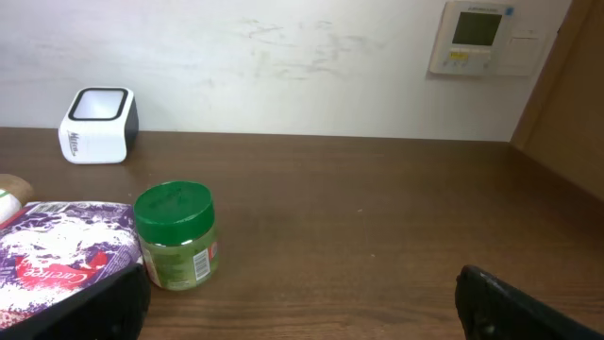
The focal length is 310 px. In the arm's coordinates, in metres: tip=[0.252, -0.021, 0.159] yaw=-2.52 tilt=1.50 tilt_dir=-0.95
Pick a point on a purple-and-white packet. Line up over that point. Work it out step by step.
Purple-and-white packet: pixel (68, 240)
Going straight down, the gripper lands: below the picture
Error right in the picture ≈ -0.184 m
Error up in the picture ≈ 0.122 m
Picture right, in the arm's axes = (cos(yaw), sin(yaw)) = (cos(-2.52), sin(-2.52)) = (-0.813, -0.582)
Picture up, in the arm's axes = (-sin(yaw), cos(yaw)) = (0.582, -0.813)
Move = error right × picture right + error up × picture up = -0.184 × (-0.813, -0.582) + 0.122 × (0.582, -0.813) = (0.221, 0.008) m
New position = tip + move = (0.252, -0.021) + (0.221, 0.008) = (0.473, -0.013) m
Length of the move = √(0.221² + 0.008²) = 0.221 m
Lined up before moving (within 0.02 m)? 0.221 ≥ 0.02, so no
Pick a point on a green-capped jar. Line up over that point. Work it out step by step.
Green-capped jar: pixel (175, 206)
Going straight down, the gripper lands: below the picture
Error right in the picture ≈ -0.103 m
Error up in the picture ≈ 0.149 m
Picture right, in the arm's axes = (cos(yaw), sin(yaw)) = (cos(-2.52), sin(-2.52)) = (-0.813, -0.582)
Picture up, in the arm's axes = (-sin(yaw), cos(yaw)) = (0.582, -0.813)
Move = error right × picture right + error up × picture up = -0.103 × (-0.813, -0.582) + 0.149 × (0.582, -0.813) = (0.170, -0.061) m
New position = tip + move = (0.252, -0.021) + (0.170, -0.061) = (0.422, -0.082) m
Length of the move = √(0.170² + (-0.061)²) = 0.181 m
Lined up before moving (within 0.02 m)? 0.181 ≥ 0.02, so no
